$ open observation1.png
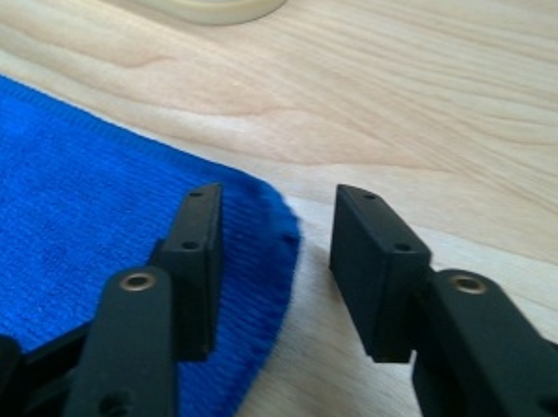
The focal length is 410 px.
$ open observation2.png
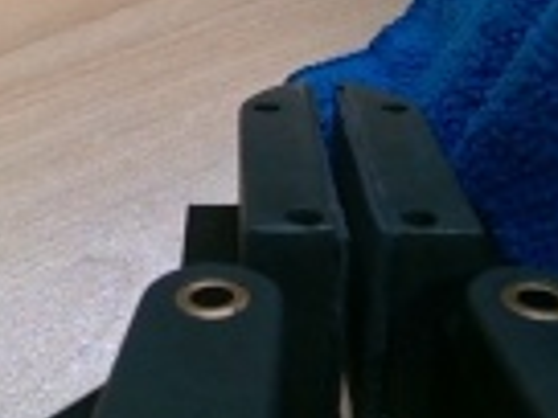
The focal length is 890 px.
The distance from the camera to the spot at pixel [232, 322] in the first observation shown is 9.4 cm.
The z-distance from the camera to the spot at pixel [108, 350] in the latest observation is 14.3 cm.
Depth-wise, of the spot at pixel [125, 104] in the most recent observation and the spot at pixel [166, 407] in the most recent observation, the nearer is the spot at pixel [166, 407] in the most recent observation.
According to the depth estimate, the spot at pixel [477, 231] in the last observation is 7.9 cm from the camera.
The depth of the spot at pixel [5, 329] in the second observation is 14.0 cm.
